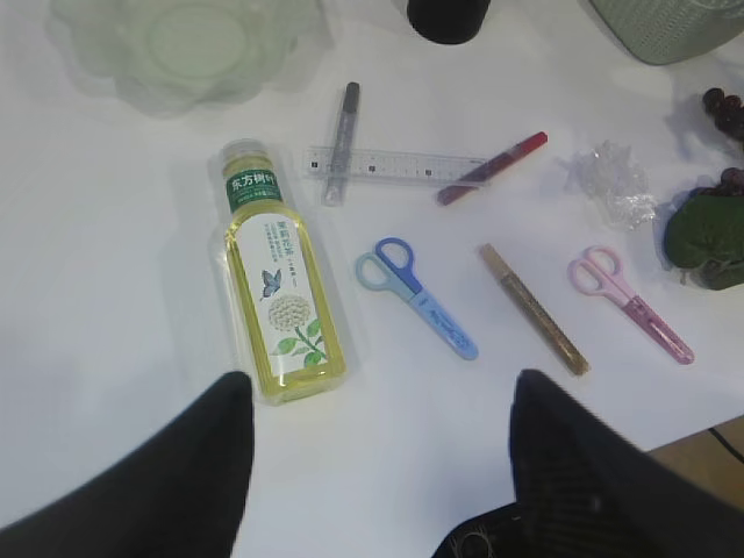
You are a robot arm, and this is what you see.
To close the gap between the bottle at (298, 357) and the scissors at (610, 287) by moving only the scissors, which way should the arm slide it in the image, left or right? Left
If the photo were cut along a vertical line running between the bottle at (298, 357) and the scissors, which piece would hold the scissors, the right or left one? Right
